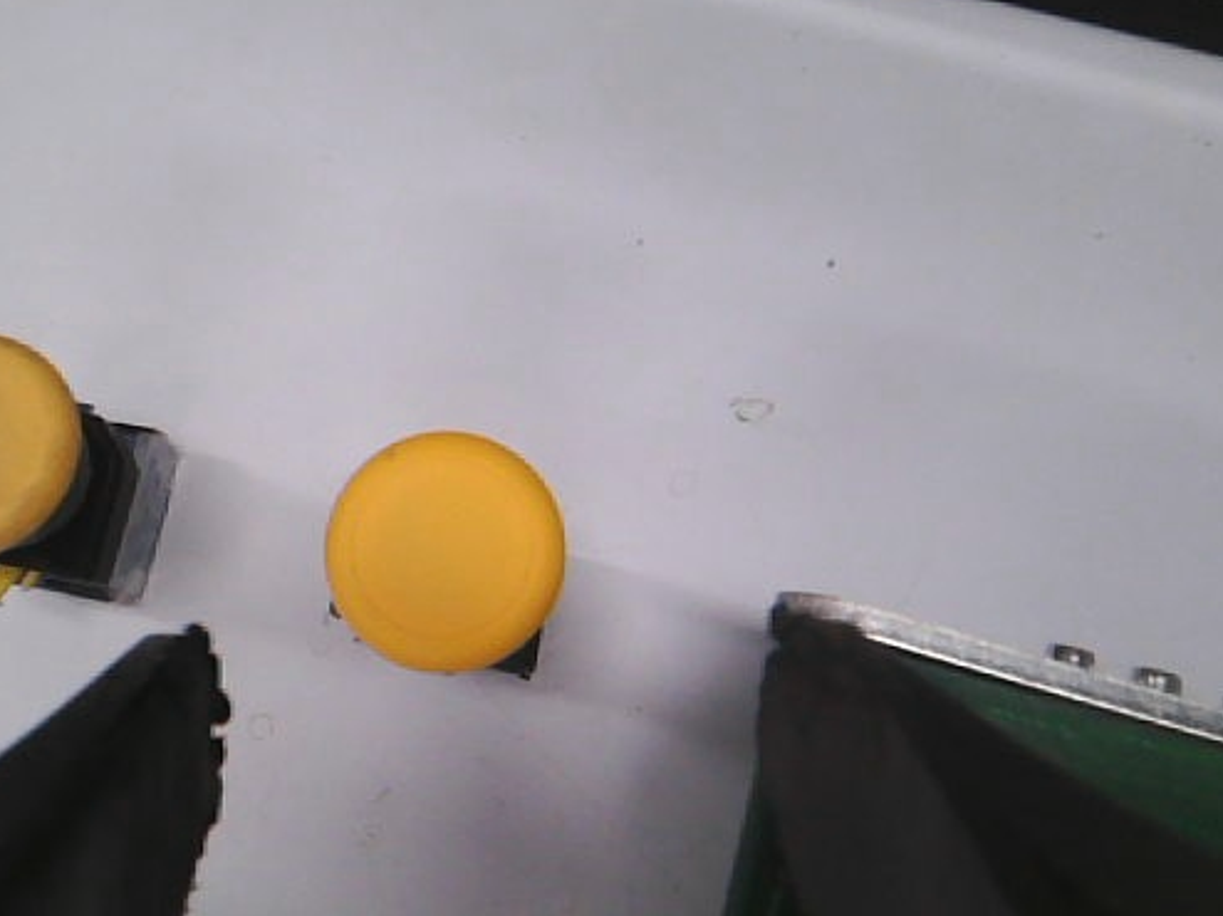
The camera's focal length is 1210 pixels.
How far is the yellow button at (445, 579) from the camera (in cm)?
19.4
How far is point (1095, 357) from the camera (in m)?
0.28
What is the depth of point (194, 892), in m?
0.25
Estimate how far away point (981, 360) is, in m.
0.28
